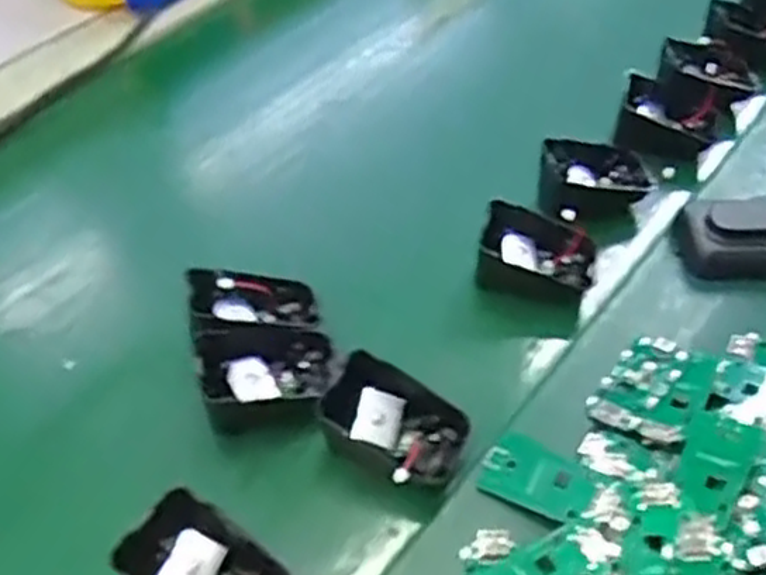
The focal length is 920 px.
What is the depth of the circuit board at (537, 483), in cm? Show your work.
Edges: (485, 455), (588, 506)
Actual span ≈ 5.3 cm
Span in the image = √((588 − 485)² + (506 − 455)²) = 115 px
Depth = focal length × actual span ÷ span in the image = 920 × 5.3 ÷ 115 = 42.4 cm
